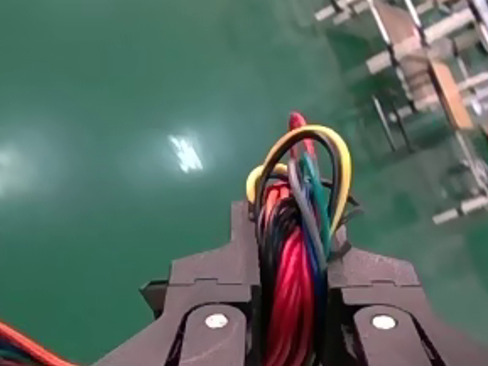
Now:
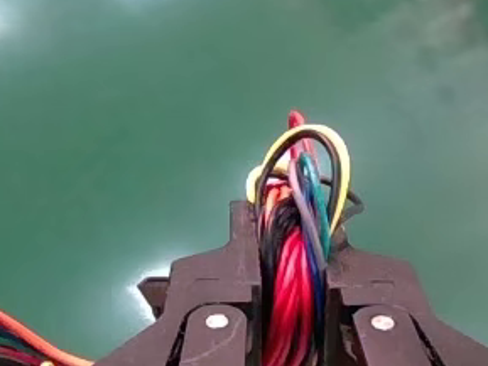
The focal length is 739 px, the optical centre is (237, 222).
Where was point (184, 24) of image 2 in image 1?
[194, 223]
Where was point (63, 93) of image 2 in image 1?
[76, 267]
